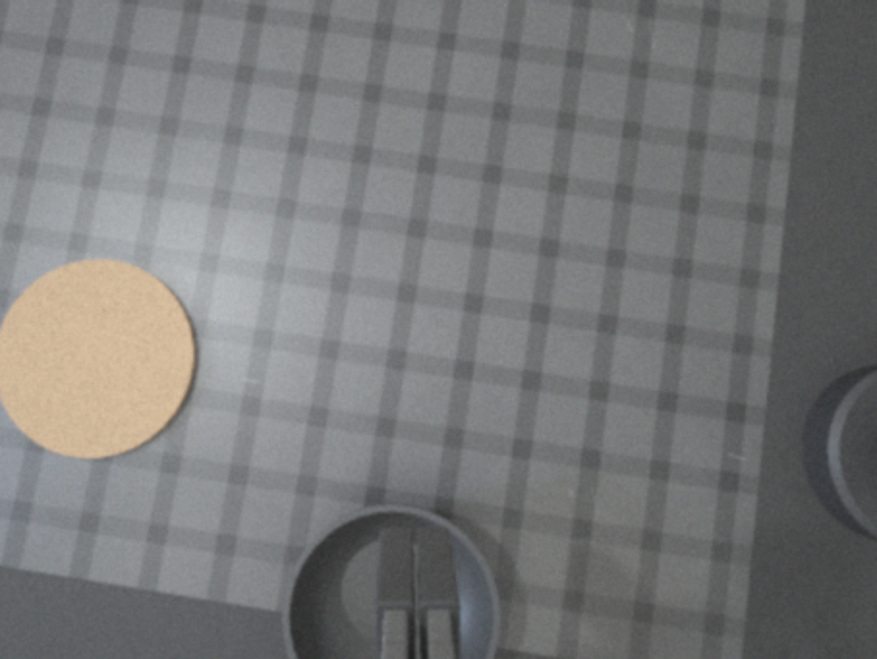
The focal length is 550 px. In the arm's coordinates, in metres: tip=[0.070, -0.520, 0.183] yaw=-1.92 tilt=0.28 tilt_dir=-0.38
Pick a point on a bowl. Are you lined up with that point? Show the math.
Bowl: at (346, 598)
Where the gripper would land: (410, 478)
Gap right in the picture ≈ -0.033 m
Gap up in the picture ≈ -0.057 m
Picture right, in the arm's axes = (cos(yaw), sin(yaw)) = (cos(-1.92), sin(-1.92)) = (-0.342, -0.940)
Picture up, in the arm's axes = (-sin(yaw), cos(yaw)) = (0.940, -0.342)
Move = gap right × picture right + gap up × picture up = -0.033 × (-0.342, -0.940) + (-0.057) × (0.940, -0.342) = (-0.042, 0.051) m
Goal = tip + move = (0.070, -0.520) + (-0.042, 0.051) = (0.028, -0.469) m
Length of the move = √((-0.042)² + 0.051²) = 0.066 m
Lined up (within 0.02 m)? 0.066 ≥ 0.02, so no
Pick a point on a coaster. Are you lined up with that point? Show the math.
Coaster: at (95, 358)
Where the gripper would land: (410, 478)
Gap right in the picture ≈ -0.160 m
Gap up in the picture ≈ 0.065 m
Picture right, in the arm's axes = (cos(yaw), sin(yaw)) = (cos(-1.92), sin(-1.92)) = (-0.342, -0.940)
Picture up, in the arm's axes = (-sin(yaw), cos(yaw)) = (0.940, -0.342)
Move = gap right × picture right + gap up × picture up = -0.160 × (-0.342, -0.940) + 0.065 × (0.940, -0.342) = (0.116, 0.128) m
Goal = tip + move = (0.070, -0.520) + (0.116, 0.128) = (0.186, -0.392) m
Length of the move = √(0.116² + 0.128²) = 0.173 m
Lined up (within 0.02 m)? 0.173 ≥ 0.02, so no
